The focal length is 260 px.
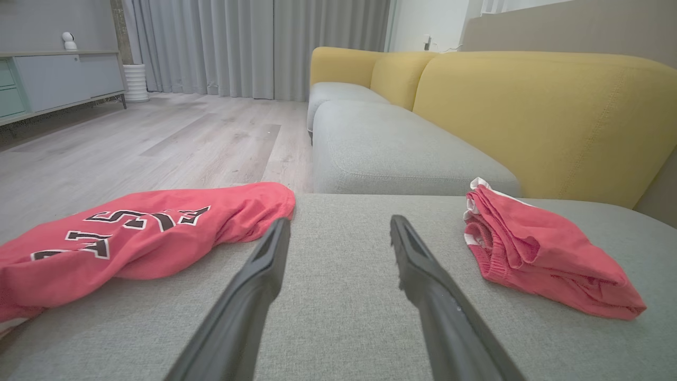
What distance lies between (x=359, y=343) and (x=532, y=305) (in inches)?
7.25

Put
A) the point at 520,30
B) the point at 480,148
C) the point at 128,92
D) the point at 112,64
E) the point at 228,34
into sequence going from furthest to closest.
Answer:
1. the point at 228,34
2. the point at 128,92
3. the point at 112,64
4. the point at 520,30
5. the point at 480,148

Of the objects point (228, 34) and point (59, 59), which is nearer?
point (59, 59)

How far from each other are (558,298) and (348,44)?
12.429 ft

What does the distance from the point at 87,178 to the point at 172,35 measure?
2.84m

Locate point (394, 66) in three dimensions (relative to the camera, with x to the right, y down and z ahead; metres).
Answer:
(0.427, -1.034, 1.955)

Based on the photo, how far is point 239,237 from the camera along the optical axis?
29.8 centimetres

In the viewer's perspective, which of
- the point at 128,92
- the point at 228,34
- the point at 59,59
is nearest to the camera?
the point at 59,59

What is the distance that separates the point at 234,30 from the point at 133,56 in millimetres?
1220

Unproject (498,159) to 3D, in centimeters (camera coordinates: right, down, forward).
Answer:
(54.2, -14.3, 86.4)

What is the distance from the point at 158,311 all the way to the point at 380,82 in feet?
8.05

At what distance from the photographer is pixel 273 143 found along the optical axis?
1864 millimetres

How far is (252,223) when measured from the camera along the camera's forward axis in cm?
30.7

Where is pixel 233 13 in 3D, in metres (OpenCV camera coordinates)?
(-1.260, -2.270, 3.033)

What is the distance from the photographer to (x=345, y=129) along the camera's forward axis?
0.92m

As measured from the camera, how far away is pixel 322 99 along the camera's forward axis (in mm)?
1697

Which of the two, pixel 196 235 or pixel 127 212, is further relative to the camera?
pixel 127 212

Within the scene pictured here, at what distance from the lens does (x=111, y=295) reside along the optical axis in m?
0.23

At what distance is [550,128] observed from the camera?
0.69 m

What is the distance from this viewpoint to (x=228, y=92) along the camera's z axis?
343.8cm

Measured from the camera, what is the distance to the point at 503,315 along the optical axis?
24.1 cm

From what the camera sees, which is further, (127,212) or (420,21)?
(420,21)

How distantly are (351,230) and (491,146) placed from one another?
804 millimetres
